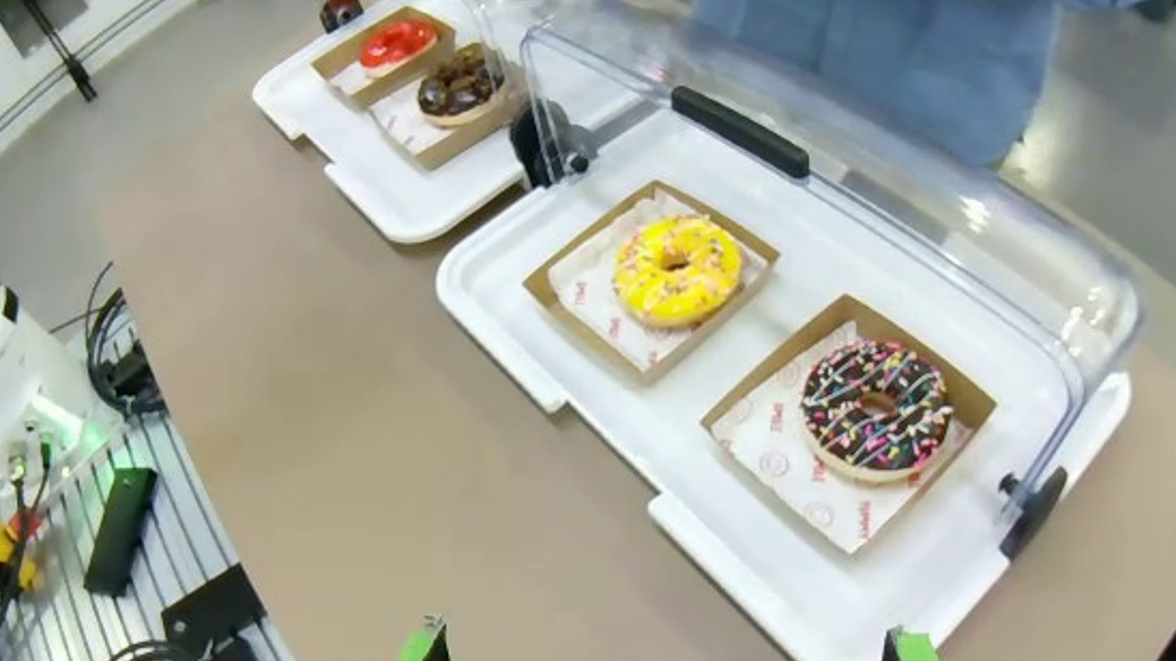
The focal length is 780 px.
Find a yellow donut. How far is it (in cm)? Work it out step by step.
Location: (677, 273)
Edge pixels: (614, 272), (739, 272)
Apparent size = 739 - 614 = 125 px
Real size ≈ 9.1 cm
Depth = focal length * real size / apparent size = 780 * 9.1 / 125 = 56.8 cm
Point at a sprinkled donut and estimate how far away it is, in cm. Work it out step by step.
Location: (876, 413)
Edge pixels: (804, 385), (943, 437)
Apparent size = sqrt((943 - 804)^2 + (437 - 385)^2) = 148 px
Real size ≈ 9.2 cm
Depth = focal length * real size / apparent size = 780 * 9.2 / 148 = 48.5 cm
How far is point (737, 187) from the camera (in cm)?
61.3
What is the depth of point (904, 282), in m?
0.541
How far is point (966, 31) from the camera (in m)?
0.514
